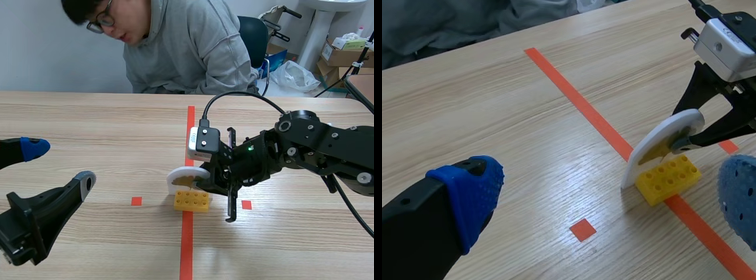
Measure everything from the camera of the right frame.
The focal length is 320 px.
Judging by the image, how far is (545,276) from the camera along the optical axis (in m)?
0.280

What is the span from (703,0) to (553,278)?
25.38 inches

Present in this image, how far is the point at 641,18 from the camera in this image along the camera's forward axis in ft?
2.009

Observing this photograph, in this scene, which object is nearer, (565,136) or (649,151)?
(649,151)

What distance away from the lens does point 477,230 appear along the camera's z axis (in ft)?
0.347

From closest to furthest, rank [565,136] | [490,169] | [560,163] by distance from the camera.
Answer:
[490,169] → [560,163] → [565,136]

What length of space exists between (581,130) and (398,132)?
0.233 metres

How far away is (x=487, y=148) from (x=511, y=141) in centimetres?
3.0

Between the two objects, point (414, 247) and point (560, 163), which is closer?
point (414, 247)

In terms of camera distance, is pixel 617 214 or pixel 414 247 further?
pixel 617 214

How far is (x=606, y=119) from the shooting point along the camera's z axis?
42.0 cm

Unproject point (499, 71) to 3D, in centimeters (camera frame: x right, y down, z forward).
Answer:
(-10.7, -10.5, 49.8)

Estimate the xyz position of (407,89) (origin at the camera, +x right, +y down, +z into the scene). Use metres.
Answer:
(-0.234, -0.073, 0.472)

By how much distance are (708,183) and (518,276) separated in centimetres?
22.6

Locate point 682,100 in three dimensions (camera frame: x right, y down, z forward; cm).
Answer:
(11.3, -3.9, 31.0)

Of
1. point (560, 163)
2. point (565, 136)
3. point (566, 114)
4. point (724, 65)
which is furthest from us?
point (566, 114)

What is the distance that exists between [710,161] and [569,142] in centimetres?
17.3

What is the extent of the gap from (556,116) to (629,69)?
15.6 cm

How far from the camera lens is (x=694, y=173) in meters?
0.330

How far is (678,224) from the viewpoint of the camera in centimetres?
31.2

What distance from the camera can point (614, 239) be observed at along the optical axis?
0.992ft

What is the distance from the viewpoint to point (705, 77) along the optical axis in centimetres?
28.5

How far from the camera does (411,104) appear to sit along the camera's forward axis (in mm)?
448
